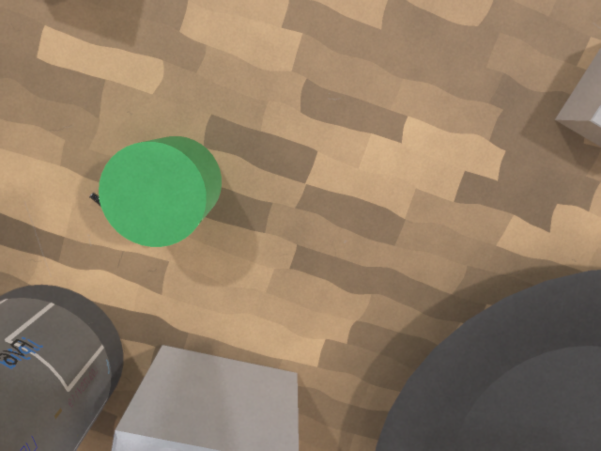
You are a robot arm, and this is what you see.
which is deeper the spot at pixel (x=104, y=156) or the cylinder at (x=160, y=190)
A: the spot at pixel (x=104, y=156)
B: the cylinder at (x=160, y=190)
A

which is deeper the spot at pixel (x=267, y=380) or the spot at pixel (x=190, y=209)
A: the spot at pixel (x=190, y=209)
B: the spot at pixel (x=267, y=380)
B

which is deeper the spot at pixel (x=344, y=168) or the spot at pixel (x=161, y=191)
A: the spot at pixel (x=161, y=191)
B: the spot at pixel (x=344, y=168)
B

What depth does the camera see the spot at pixel (x=398, y=116) at?
A: 12.1 cm
B: 29.0 cm
C: 18.7 cm
C

How far off is the spot at pixel (x=175, y=49) from whoever took this picture?
A: 18.0 cm
B: 33.5 cm
A

